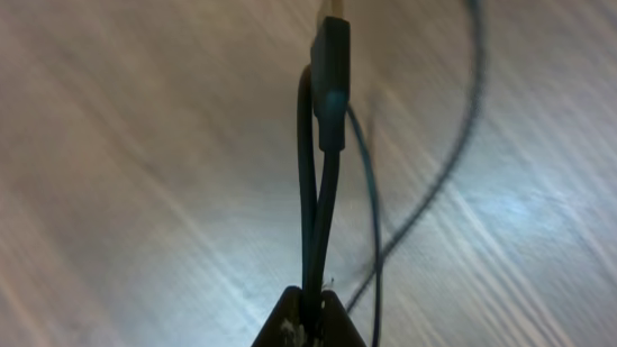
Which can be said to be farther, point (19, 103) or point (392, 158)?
point (19, 103)

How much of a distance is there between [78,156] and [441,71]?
0.273 m

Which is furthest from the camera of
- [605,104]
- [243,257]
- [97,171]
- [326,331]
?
[97,171]

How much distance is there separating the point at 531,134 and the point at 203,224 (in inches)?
8.75

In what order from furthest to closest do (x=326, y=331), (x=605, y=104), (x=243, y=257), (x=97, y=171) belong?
(x=97, y=171)
(x=243, y=257)
(x=605, y=104)
(x=326, y=331)

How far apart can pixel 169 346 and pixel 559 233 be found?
29.4 centimetres

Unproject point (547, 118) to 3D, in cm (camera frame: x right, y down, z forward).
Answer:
(13.6, -3.1, 20.4)

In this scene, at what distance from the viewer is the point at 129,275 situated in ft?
0.962

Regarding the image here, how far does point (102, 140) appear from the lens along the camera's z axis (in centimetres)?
28.0

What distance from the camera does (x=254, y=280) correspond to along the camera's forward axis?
265 mm

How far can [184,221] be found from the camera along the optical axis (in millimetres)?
273

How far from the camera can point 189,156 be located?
0.264m

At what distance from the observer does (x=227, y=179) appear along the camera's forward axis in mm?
259

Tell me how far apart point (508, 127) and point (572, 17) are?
2.59 inches

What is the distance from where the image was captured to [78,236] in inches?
11.83

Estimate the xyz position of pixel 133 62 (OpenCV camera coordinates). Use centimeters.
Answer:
(-12.5, -8.0, 26.3)

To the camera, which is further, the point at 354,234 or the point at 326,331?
the point at 354,234

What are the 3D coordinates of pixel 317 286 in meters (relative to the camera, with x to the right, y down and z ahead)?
(0.002, 0.028, 0.089)

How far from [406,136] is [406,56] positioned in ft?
0.156

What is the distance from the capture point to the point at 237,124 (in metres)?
0.251

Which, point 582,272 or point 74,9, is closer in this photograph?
point 582,272

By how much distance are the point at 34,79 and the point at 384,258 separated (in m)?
0.299

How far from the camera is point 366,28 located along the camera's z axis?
221mm
